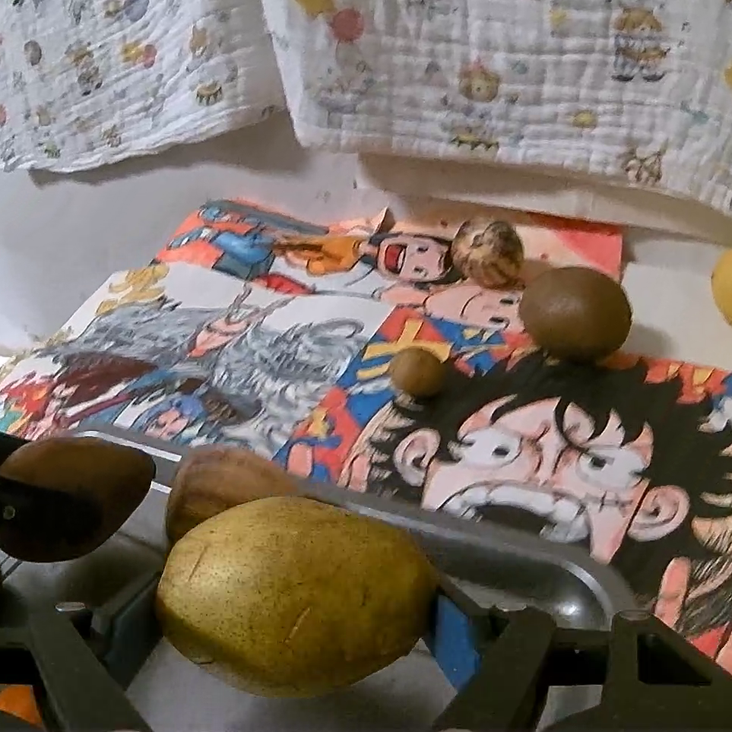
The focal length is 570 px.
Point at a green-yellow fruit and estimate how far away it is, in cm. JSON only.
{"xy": [283, 594], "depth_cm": 11.3}
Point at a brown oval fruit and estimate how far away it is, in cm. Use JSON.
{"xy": [574, 312], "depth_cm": 26.5}
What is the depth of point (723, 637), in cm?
14.4
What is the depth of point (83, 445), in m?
0.221
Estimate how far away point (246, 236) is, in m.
0.451
